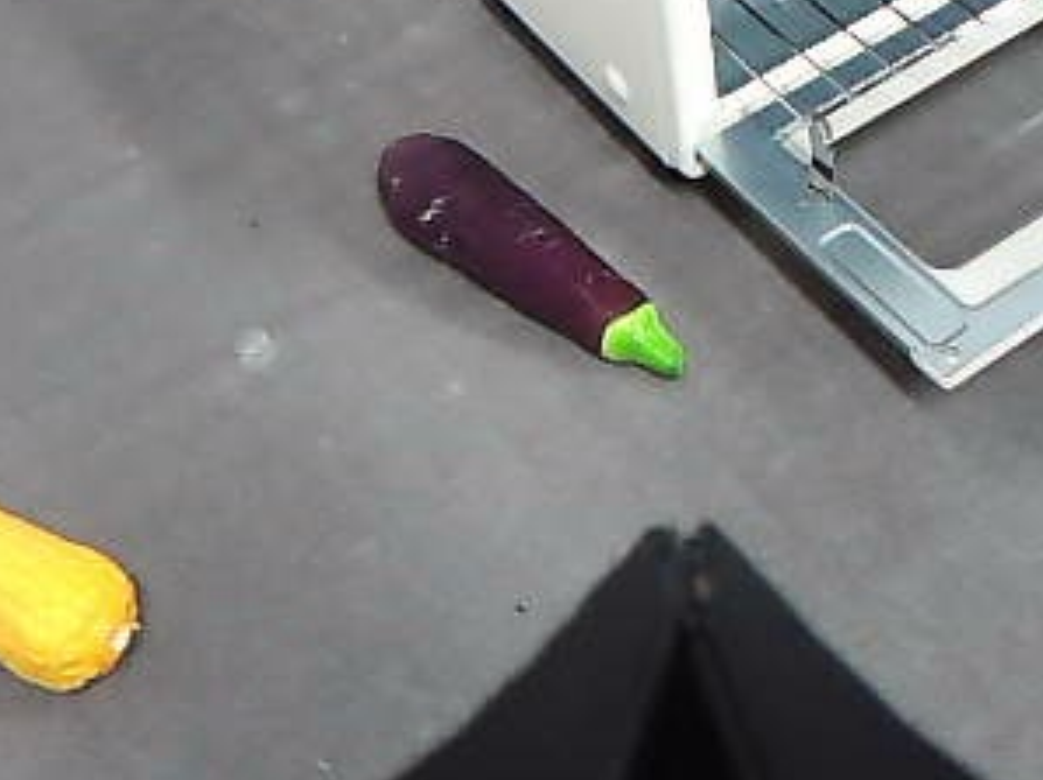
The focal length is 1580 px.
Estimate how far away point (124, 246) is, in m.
0.708
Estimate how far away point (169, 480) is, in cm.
62.7
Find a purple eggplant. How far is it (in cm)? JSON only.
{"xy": [449, 201], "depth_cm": 66.1}
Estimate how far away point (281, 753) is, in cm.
55.1
